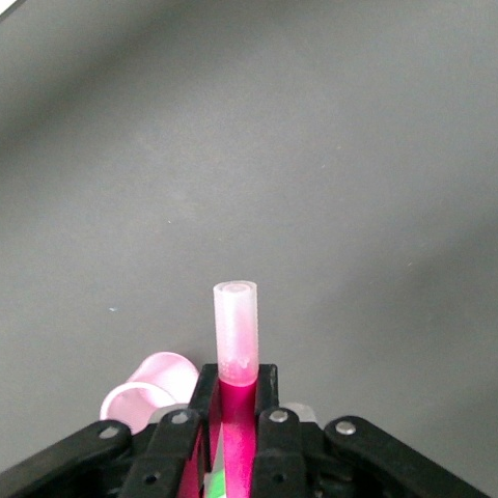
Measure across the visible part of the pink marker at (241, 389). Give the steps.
True span ≈ 1.2 cm
Opposite edges: (221, 390), (254, 389)
Apparent span = √((254 - 221)² + (390 - 389)²) = 33 px
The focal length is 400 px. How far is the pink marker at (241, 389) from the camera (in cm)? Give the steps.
Distance = focal length × true span / apparent span = 400 × 1.2 / 33 = 14.5 cm
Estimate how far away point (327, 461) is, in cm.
10.7
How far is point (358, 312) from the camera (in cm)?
49.6
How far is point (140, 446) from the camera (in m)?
0.111
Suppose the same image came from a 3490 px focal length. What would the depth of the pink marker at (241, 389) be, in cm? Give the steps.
Distance = focal length × true span / apparent span = 3490 × 1.2 / 33 = 126.9 cm
